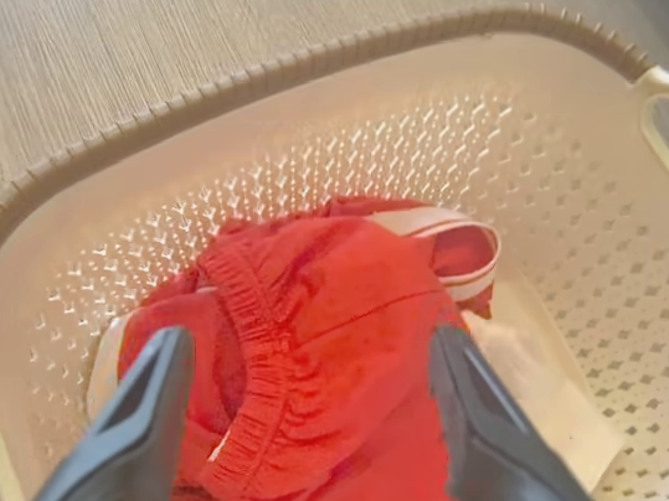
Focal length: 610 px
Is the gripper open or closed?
It's open.
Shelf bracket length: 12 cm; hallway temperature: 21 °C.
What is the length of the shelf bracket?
12 cm.
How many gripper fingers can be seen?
Two.
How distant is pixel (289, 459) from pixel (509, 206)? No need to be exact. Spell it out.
eighteen centimetres
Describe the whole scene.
A cream plastic laundry basket with perforated sides sits on a wood-grain surface. Inside it is a crumpled pile of red fabric with a gathered elastic edge, along with some pale material. Two dark gripper fingers reach into view from the bottom of the photo.
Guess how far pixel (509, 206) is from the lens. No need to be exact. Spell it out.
thirty-four centimetres
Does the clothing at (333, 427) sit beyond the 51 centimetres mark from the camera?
nope
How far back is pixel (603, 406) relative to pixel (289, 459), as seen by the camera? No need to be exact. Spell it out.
seven centimetres
